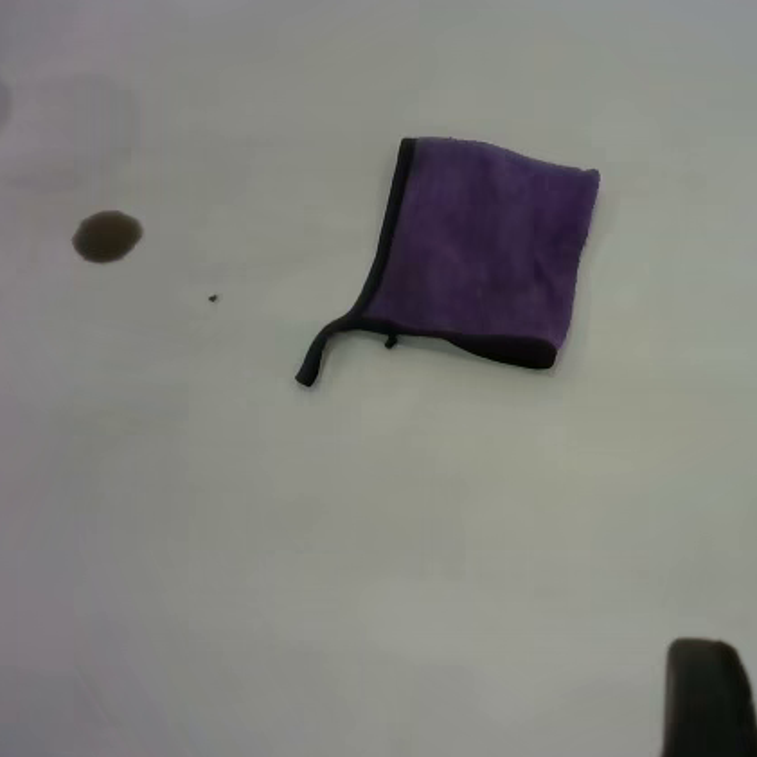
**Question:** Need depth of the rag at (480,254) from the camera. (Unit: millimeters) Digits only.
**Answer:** 572

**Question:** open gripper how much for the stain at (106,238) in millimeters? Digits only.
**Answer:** 34

